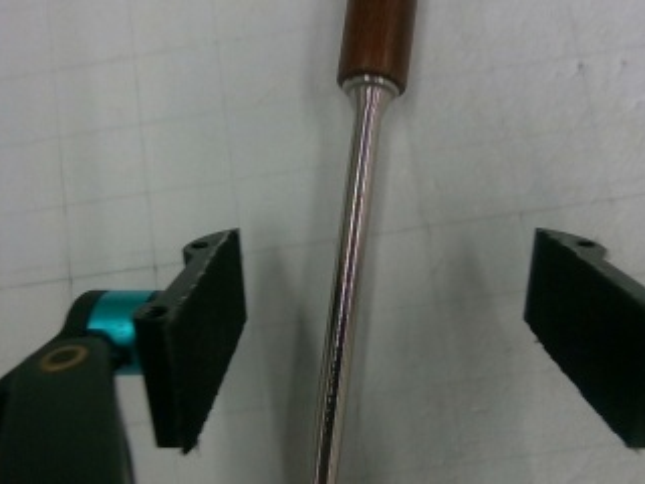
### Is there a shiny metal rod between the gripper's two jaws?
Yes, a shiny metal rod runs between the two jaws.

### I'd like the distance from the camera to the brown wooden handle at (377, 39). (Unit: inches) Roughly is fine.
4

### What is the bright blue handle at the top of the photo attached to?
The handle at the top is brown, not bright blue, and it is attached to a thin metal shaft.

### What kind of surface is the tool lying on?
It is lying on a whitish surface marked with a faint grid of lines.

